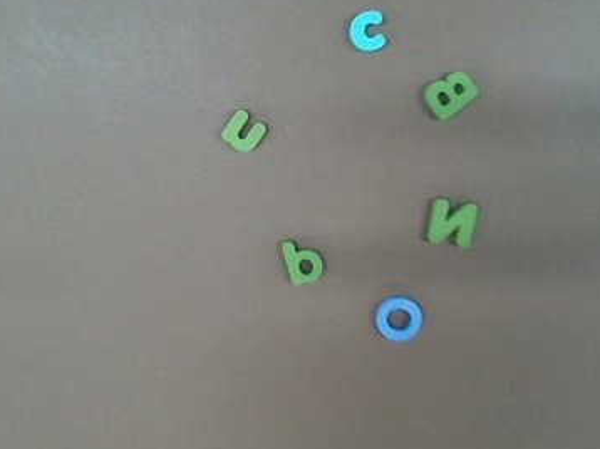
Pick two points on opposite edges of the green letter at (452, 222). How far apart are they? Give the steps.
True size: about 3.2 cm
Endpoints: (429, 219), (474, 226)
Apparent size = sqrt((474 - 429)^2 + (226 - 219)^2) = 46 px
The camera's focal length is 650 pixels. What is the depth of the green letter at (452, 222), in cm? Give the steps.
Distance from the camera = focal length * true size / apparent size = 650 * 3.2 / 46 = 45.2 cm
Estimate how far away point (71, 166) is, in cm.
45.1
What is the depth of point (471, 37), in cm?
43.1
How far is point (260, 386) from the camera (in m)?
0.496
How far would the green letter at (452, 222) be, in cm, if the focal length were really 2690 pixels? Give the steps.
Distance from the camera = focal length * true size / apparent size = 2690 * 3.2 / 46 = 187.1 cm
